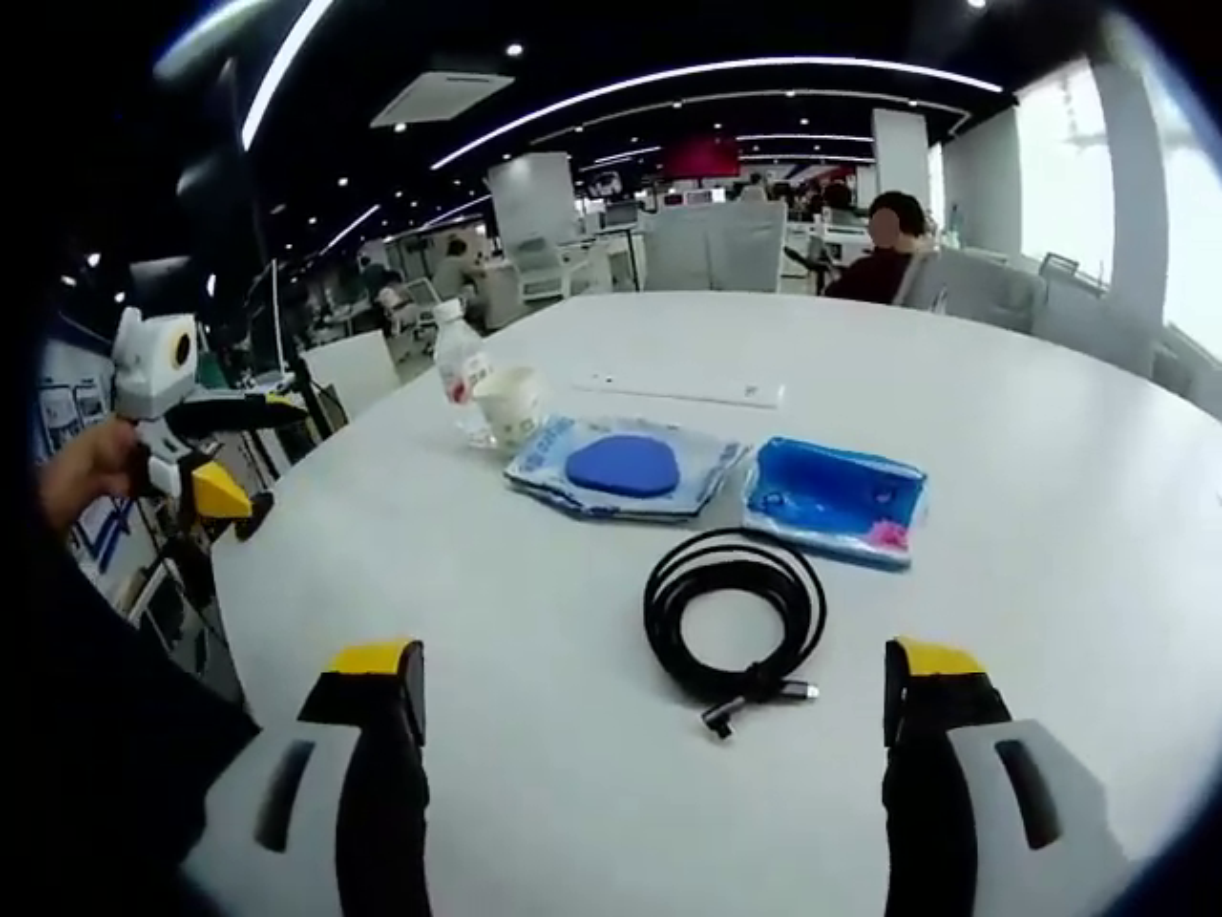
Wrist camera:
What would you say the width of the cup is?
Approximately 68 millimetres

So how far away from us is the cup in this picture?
Approximately 395 millimetres

